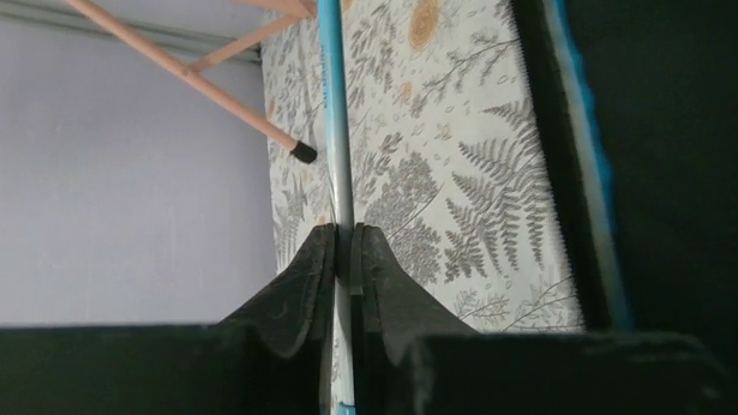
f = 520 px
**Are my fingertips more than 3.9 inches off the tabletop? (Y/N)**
Y

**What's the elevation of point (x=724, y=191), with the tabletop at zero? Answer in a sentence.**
Its height is 0.0 inches.

